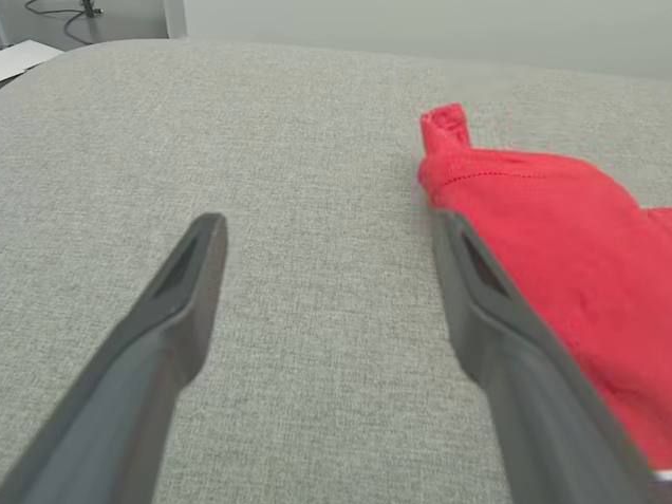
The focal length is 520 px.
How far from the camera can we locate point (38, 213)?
246 millimetres

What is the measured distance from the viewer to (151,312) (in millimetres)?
83

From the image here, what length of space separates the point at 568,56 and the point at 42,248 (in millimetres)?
598

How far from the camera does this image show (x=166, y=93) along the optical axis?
1.097 feet

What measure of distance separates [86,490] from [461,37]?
2.103 ft

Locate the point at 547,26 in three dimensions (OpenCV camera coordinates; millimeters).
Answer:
(245, -260, 581)

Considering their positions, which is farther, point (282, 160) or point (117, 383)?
point (282, 160)

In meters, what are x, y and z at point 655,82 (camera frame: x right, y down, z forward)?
(0.251, -0.133, 0.401)

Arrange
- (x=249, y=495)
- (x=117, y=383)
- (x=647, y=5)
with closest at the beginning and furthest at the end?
(x=117, y=383) → (x=249, y=495) → (x=647, y=5)

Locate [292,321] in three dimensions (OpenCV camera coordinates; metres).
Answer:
(-0.018, 0.028, 0.212)

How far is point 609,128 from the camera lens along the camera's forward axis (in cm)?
33.0

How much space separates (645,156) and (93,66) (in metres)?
0.384

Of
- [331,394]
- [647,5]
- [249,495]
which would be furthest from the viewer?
[647,5]

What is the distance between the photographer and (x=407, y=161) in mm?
289

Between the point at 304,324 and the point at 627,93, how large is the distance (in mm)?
315

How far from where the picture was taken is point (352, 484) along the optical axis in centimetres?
17.5

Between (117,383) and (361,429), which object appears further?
(361,429)

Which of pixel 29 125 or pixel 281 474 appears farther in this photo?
pixel 29 125

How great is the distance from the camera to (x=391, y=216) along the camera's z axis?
25.7 cm

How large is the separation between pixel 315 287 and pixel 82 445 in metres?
0.162

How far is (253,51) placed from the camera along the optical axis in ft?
1.329

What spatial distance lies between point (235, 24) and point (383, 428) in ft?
1.949

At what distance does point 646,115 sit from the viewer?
0.349 meters
